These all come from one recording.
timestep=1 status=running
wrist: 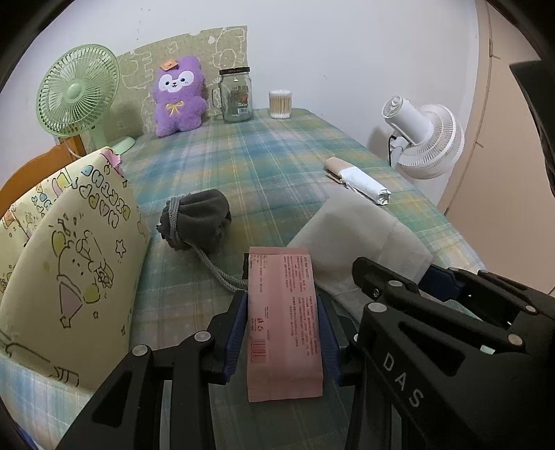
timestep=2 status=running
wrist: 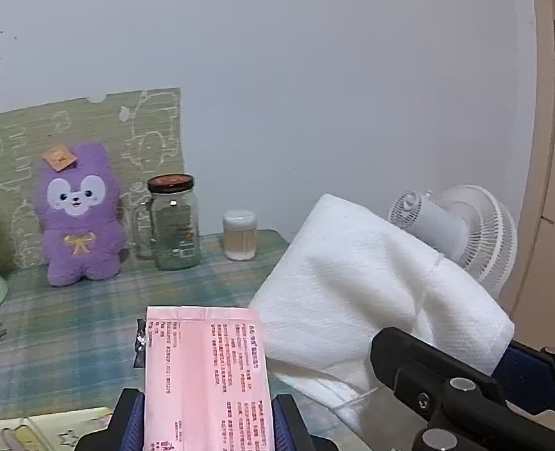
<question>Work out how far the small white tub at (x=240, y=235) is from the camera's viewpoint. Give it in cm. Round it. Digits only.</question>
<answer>63</answer>
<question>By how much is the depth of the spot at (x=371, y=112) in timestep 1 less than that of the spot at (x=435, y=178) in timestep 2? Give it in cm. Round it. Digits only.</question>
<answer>35</answer>
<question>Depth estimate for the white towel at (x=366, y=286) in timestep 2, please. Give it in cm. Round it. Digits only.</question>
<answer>12</answer>
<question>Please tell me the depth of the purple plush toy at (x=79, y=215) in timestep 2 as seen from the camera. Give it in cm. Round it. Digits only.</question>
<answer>53</answer>
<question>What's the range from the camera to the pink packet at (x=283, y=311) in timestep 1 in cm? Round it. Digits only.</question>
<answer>11</answer>
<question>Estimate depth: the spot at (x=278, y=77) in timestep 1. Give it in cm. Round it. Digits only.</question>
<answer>47</answer>
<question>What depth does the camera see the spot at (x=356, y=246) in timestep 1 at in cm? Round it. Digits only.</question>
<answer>13</answer>
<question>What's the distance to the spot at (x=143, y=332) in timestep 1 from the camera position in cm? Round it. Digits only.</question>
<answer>12</answer>
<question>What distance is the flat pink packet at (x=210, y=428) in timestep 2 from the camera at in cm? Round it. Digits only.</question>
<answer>10</answer>
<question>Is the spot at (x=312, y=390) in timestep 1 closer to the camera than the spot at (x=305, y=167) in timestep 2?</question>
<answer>Yes.</answer>
